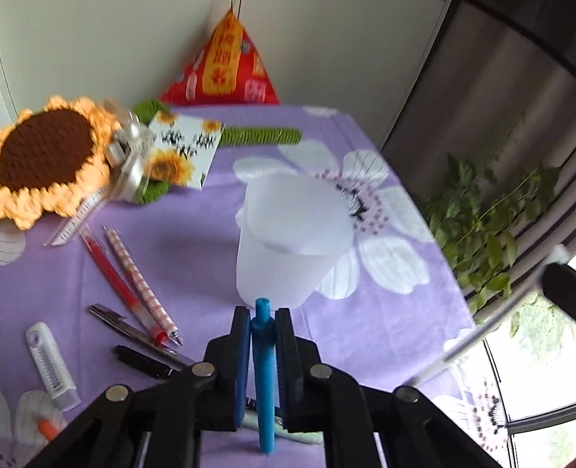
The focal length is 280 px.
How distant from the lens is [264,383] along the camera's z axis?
120 mm

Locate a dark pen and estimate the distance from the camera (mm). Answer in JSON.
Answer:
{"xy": [145, 362], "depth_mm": 175}

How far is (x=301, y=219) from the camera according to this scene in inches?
7.92

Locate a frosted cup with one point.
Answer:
(287,243)

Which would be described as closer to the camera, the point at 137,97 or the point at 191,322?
the point at 191,322

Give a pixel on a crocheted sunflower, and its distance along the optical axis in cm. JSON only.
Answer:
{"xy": [45, 161], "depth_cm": 19.3}

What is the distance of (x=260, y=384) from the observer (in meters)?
0.121

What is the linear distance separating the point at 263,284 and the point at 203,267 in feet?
0.241

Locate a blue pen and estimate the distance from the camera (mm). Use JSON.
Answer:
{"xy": [264, 377], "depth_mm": 119}

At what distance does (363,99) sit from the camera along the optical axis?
27.94 inches

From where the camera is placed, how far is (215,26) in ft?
1.419

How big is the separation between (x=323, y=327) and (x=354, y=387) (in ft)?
0.560

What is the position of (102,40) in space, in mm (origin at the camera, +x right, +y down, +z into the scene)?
(-345, -382, 355)

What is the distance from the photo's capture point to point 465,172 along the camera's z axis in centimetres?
45.9

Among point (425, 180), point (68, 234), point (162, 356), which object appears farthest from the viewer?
point (425, 180)

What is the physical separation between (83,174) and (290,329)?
26.3 cm

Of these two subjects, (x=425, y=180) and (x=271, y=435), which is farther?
(x=425, y=180)

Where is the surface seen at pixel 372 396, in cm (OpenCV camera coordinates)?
(2.5, 4.6, 6.8)

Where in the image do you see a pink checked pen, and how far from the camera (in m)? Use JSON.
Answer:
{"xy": [141, 280], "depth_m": 0.212}

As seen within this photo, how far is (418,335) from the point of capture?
0.248 metres

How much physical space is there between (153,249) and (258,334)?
0.558 feet

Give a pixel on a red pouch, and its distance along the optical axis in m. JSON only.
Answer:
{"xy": [226, 67], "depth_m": 0.403}

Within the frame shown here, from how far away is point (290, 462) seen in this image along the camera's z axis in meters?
0.160
